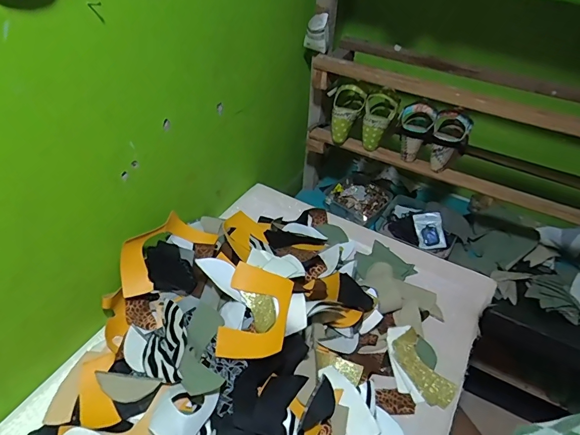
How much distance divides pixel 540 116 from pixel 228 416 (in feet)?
2.550

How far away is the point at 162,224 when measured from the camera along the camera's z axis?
2.453 feet

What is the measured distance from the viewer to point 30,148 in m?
0.492

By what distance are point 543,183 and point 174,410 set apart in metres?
0.940

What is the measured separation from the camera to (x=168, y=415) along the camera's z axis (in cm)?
59.2

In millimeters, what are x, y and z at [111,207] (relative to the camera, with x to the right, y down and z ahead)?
(-287, -16, 646)

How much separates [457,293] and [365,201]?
0.381m

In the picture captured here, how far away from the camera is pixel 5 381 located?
23.23 inches

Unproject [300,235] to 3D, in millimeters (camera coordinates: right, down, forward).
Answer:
(22, 39, 870)

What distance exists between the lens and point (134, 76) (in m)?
0.589

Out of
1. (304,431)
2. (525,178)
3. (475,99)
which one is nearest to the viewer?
(304,431)

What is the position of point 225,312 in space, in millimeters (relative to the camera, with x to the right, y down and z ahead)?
(-111, 162, 685)

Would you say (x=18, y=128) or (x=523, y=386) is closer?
(x=18, y=128)

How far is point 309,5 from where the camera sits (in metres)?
0.885

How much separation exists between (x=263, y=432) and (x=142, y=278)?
33.6cm

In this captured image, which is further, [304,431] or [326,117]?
[326,117]

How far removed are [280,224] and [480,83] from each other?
0.538m

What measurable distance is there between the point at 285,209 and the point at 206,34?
0.429m

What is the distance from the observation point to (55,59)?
1.577 feet

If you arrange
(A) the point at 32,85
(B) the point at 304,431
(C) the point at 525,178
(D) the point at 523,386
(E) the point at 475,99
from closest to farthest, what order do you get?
(A) the point at 32,85 → (B) the point at 304,431 → (E) the point at 475,99 → (C) the point at 525,178 → (D) the point at 523,386

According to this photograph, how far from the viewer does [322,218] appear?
37.29 inches

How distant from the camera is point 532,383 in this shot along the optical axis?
3.956 ft

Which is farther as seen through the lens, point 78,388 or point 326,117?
point 326,117
